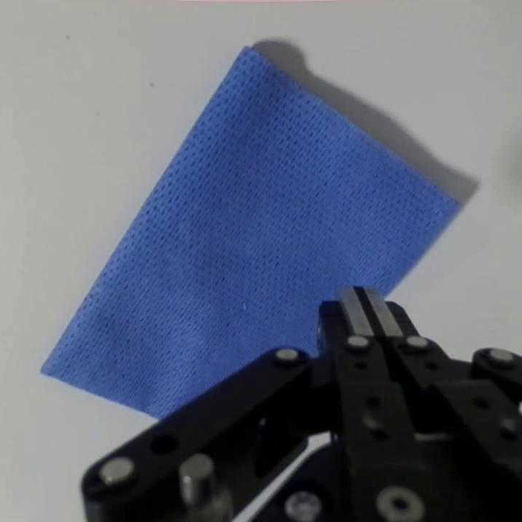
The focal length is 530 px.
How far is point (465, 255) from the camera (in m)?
0.288
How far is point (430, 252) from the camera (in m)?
0.284
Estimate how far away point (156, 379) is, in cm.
28.3
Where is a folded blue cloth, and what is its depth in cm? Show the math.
Position in the image: (239, 232)
Edge pixels: (141, 411), (370, 105)
Span in pixels = sqrt((370 - 141)**2 + (411 - 105)**2) = 382 px
Real span ~ 19.8 cm
Depth = focal length * real span / span in pixels = 530 * 19.8 / 382 = 27.5 cm
